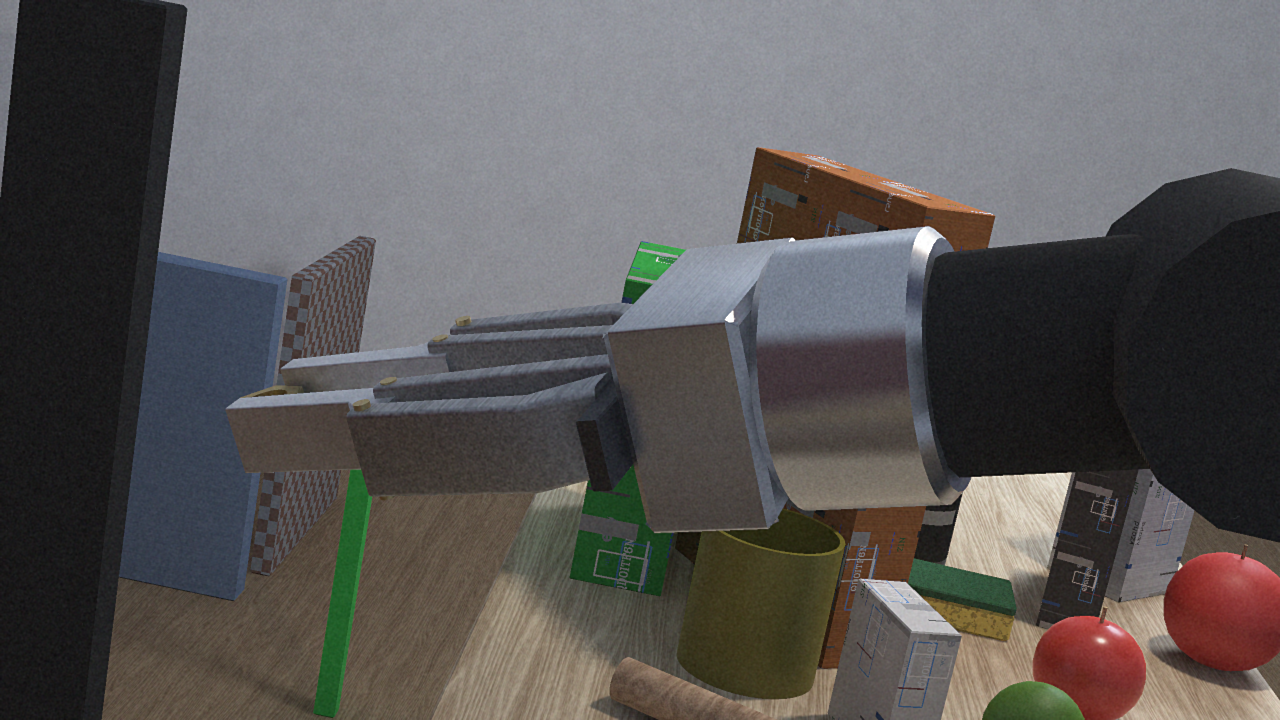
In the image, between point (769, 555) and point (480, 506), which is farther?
point (480, 506)

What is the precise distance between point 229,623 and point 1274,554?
3.207 meters

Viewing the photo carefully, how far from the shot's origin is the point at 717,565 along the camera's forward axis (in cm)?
93.5

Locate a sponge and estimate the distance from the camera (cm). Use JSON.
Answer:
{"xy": [966, 598], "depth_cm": 109.7}

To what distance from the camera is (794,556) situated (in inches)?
36.19

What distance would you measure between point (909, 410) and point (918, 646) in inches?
20.16

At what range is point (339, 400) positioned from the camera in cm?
44.1

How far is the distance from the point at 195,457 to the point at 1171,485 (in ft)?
9.633

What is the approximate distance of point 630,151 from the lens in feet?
13.842

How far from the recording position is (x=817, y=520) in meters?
0.988

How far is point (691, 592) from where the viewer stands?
961 millimetres

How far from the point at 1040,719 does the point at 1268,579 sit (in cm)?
31.9

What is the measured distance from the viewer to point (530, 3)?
13.166 ft

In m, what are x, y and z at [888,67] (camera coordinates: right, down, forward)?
(0.670, -0.788, 4.424)

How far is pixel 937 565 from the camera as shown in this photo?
1151 millimetres

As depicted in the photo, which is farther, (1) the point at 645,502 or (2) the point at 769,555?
(2) the point at 769,555

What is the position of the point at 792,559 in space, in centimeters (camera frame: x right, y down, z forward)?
(8.5, 11.2, 92.0)

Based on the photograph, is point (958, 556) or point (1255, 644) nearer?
point (1255, 644)
